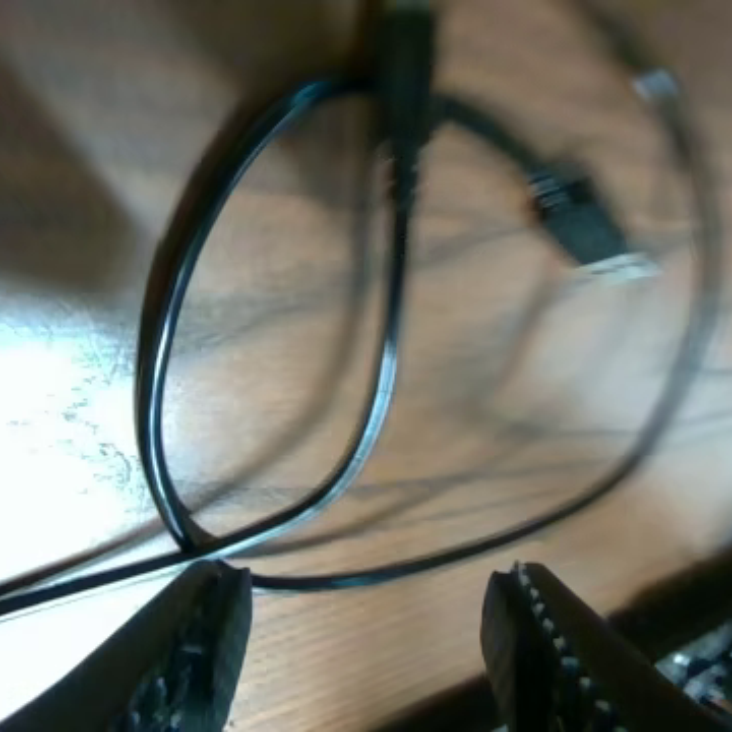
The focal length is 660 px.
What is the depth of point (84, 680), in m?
0.06
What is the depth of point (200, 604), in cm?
8.0
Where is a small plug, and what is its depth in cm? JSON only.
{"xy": [574, 212], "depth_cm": 14.3}
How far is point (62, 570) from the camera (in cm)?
13.1
